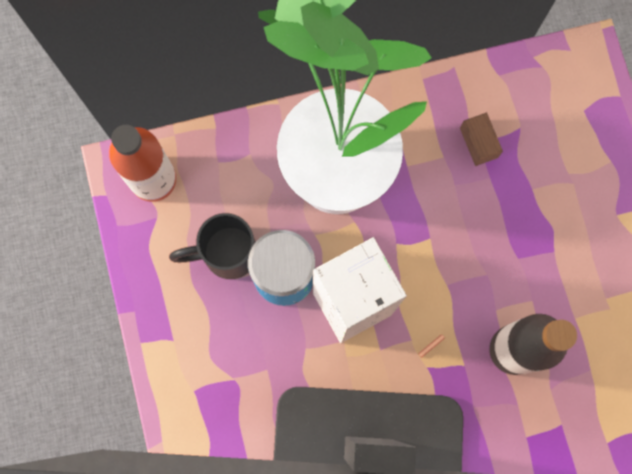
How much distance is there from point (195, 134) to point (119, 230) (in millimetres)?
150

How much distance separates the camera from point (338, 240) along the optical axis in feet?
3.98

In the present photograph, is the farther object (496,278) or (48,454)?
(48,454)

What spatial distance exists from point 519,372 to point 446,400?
95 mm

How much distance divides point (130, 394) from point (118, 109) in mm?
749

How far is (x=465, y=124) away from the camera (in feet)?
3.95

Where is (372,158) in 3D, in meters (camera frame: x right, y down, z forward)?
(0.063, -0.087, 1.102)

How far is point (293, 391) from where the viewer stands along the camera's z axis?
1171mm

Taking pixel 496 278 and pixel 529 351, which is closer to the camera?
pixel 529 351

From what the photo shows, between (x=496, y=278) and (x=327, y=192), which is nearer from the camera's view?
(x=327, y=192)

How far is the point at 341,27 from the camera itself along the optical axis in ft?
2.85

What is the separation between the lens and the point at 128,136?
3.424ft

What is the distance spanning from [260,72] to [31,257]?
83.2cm

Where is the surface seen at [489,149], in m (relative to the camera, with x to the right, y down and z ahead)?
(0.208, -0.105, 1.196)

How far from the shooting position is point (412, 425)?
3.821ft

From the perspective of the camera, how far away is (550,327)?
96.4 centimetres

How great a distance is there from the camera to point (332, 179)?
109.7cm
